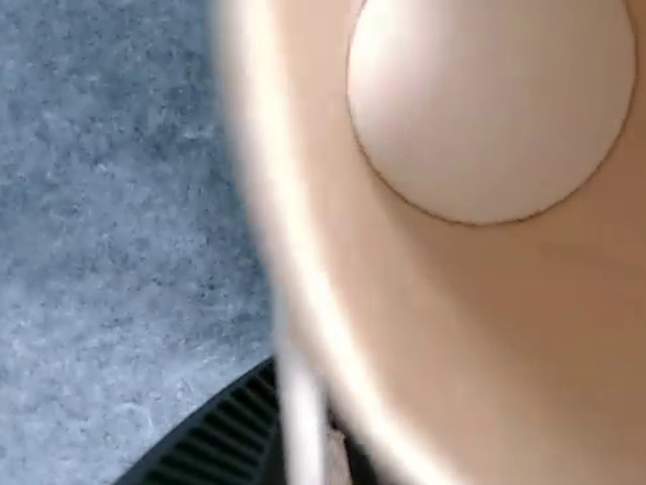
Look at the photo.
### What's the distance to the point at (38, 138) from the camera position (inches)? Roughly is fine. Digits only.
8

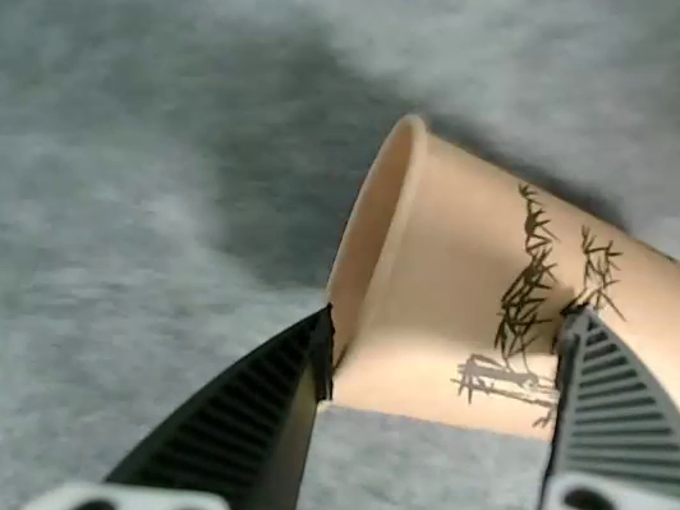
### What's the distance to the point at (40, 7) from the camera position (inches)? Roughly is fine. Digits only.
6

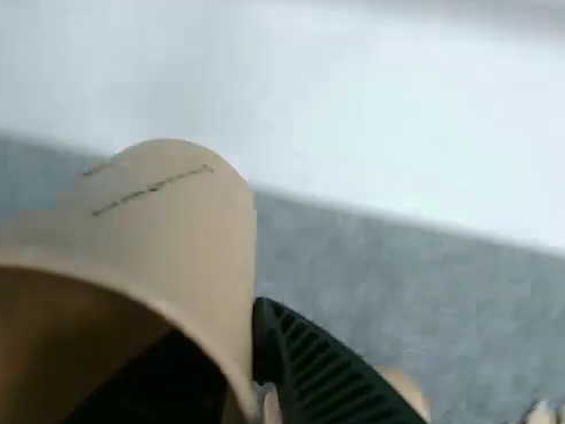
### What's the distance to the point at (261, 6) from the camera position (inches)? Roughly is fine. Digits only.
15

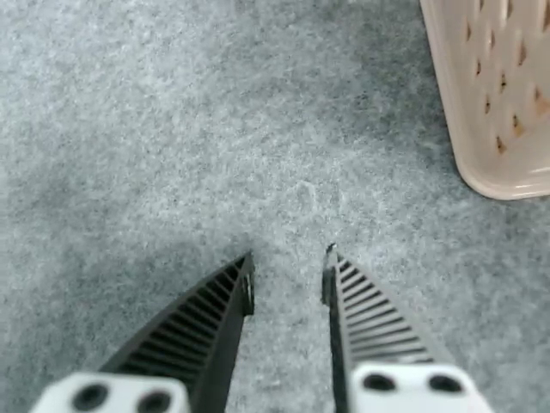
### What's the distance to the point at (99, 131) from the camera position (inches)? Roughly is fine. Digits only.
8

